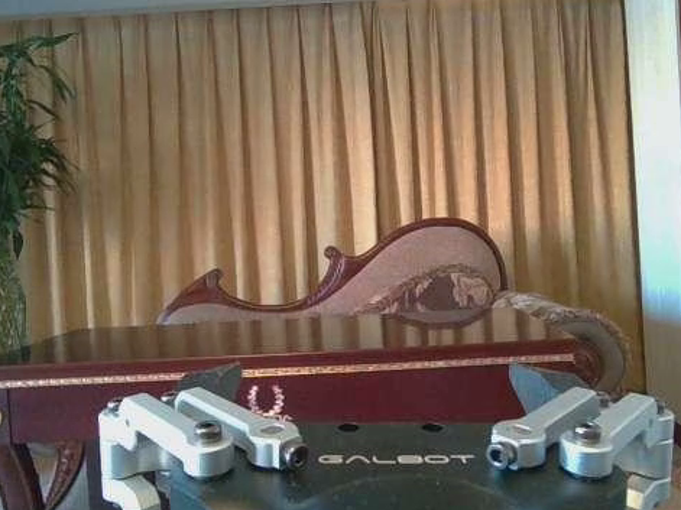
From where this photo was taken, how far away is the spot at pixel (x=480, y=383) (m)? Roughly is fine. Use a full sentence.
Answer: The camera sees the spot at pixel (x=480, y=383) at a depth of 1.1 m.
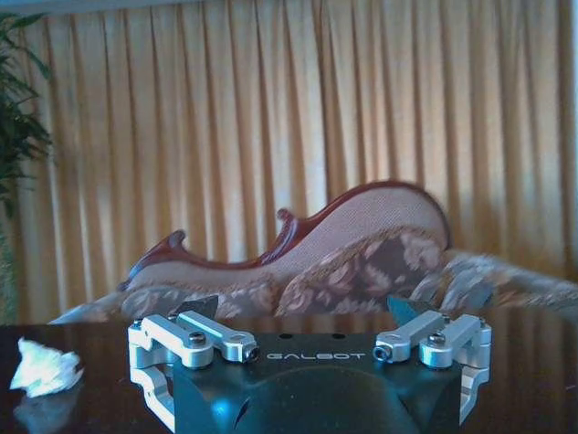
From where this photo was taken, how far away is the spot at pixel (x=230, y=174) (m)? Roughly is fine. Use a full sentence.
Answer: The camera sees the spot at pixel (x=230, y=174) at a depth of 2.4 m.
